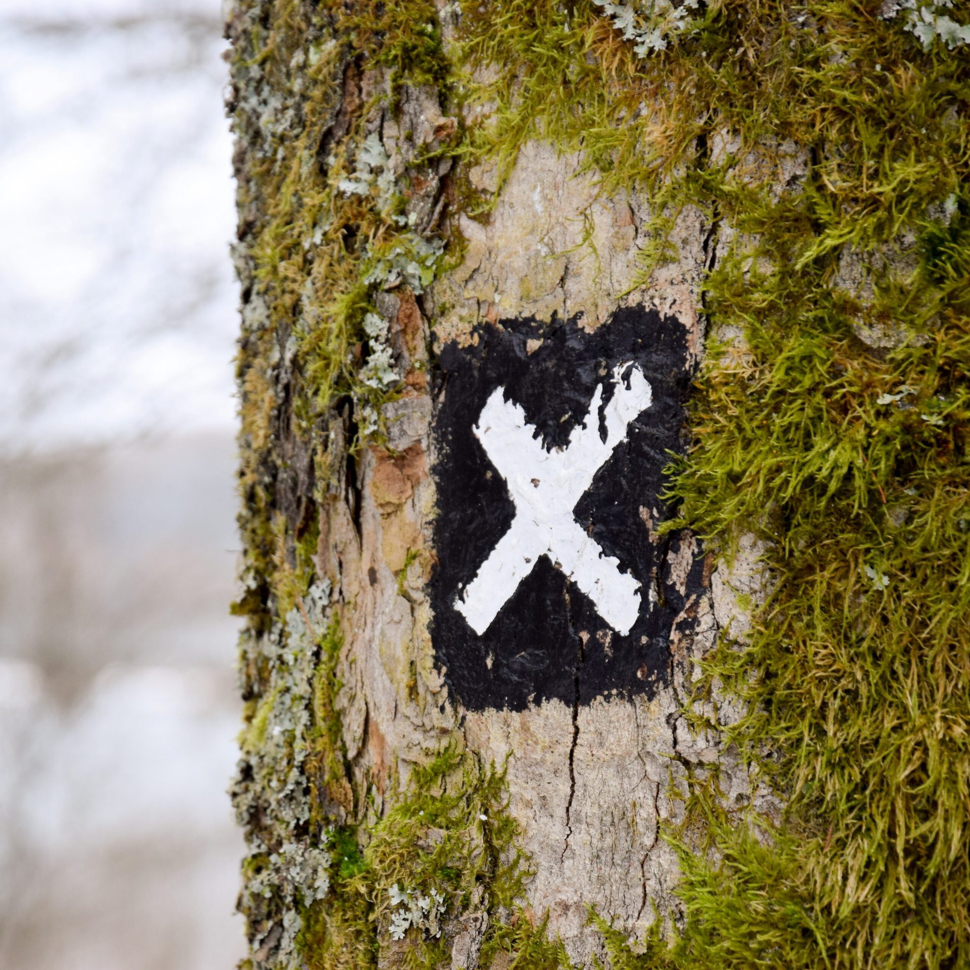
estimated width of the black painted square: 3.6 in.
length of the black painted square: 5.1 in.
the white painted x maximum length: 4.0 in.
